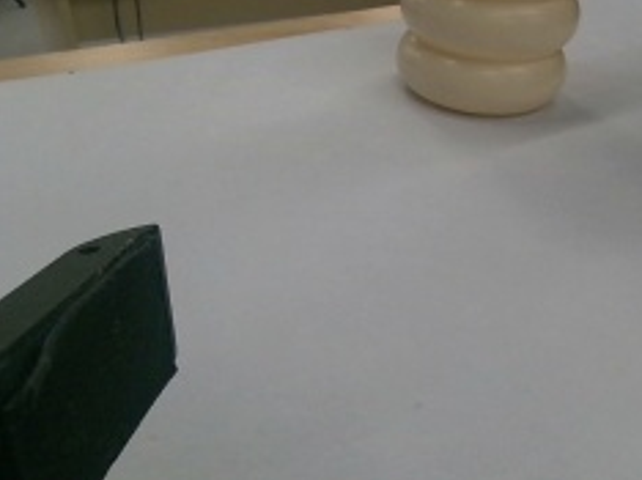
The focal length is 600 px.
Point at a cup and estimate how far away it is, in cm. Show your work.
Position in the image: (492, 20)
Endpoints: (401, 5), (576, 14)
Size in the image = √((576 − 401)² + (14 − 5)²) = 175 px
Real size ≈ 9.7 cm
Distance from the camera = focal length × real size ÷ size in the image = 600 × 9.7 ÷ 175 = 33.3 cm
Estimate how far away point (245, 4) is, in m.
1.507
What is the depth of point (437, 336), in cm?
20.0
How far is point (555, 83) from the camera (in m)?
0.347
